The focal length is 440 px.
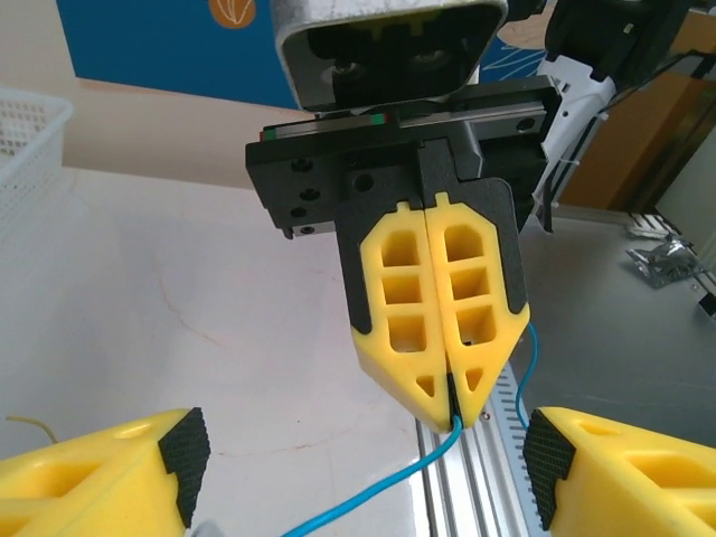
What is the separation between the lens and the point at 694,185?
95.7 cm

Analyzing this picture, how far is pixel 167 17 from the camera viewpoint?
599 mm

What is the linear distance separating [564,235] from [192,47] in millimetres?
680

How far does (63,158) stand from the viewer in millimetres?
722

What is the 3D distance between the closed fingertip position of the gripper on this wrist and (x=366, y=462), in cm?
36.6

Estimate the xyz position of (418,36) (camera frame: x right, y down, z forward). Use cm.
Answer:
(1.4, -5.3, 10.0)

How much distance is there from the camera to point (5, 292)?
496 mm

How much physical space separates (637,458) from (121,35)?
0.75m

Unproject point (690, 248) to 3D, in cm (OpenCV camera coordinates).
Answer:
(63.6, -3.6, 83.4)

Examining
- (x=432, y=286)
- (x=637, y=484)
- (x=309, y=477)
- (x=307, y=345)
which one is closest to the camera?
(x=637, y=484)

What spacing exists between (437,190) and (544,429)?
0.225ft

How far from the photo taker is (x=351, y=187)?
0.13 metres

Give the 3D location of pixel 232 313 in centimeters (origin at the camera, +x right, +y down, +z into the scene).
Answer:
(-15.3, 5.6, 53.1)

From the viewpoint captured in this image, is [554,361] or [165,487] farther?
[554,361]

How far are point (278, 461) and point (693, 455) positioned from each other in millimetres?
397

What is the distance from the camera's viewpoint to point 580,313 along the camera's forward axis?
0.64m

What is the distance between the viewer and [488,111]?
141mm

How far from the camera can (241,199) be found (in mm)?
700

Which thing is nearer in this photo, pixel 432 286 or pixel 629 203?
pixel 432 286

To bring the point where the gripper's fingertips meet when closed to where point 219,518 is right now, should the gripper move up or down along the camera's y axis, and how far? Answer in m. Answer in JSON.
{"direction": "down", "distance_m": 0.177}

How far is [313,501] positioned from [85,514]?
0.38 meters

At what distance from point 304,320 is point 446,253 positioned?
16.77 inches

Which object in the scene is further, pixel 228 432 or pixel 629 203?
pixel 629 203

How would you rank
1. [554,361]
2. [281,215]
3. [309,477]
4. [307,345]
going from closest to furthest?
[281,215] < [309,477] < [307,345] < [554,361]

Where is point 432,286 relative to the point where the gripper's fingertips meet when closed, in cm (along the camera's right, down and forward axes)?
(1.9, -3.0, 3.0)

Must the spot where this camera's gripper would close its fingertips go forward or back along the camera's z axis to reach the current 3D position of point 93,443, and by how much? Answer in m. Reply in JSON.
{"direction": "back", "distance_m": 0.018}

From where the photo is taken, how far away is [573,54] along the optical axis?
39.5cm
